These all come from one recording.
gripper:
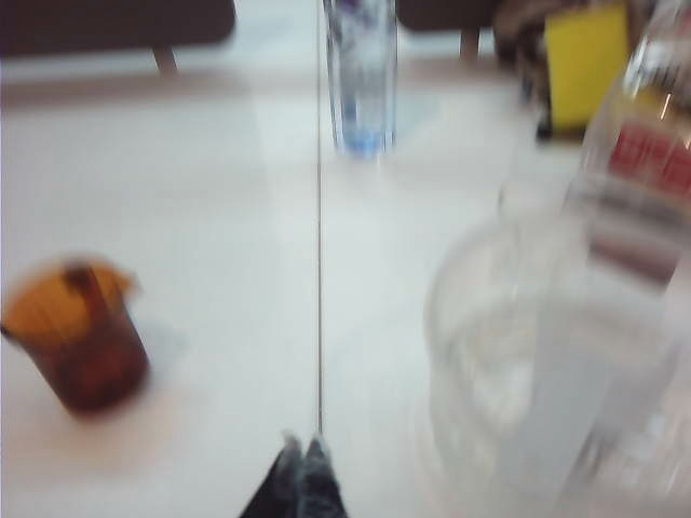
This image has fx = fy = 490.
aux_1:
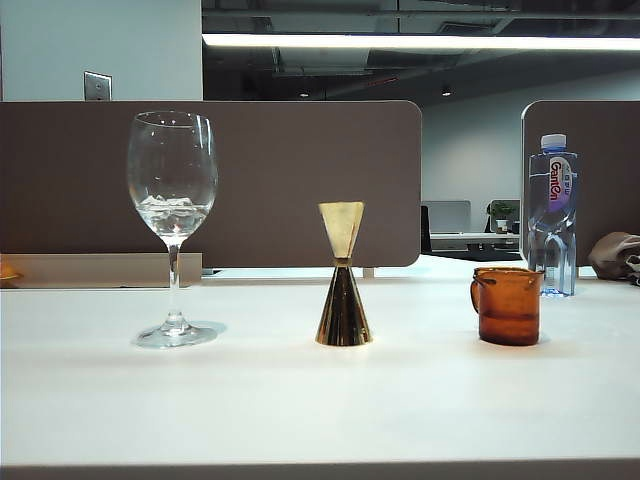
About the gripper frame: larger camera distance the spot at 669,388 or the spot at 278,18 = spot at 278,18
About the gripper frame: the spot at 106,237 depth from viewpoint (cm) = 38.9
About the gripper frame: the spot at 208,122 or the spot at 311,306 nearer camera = spot at 311,306
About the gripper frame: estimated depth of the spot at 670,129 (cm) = 33.6
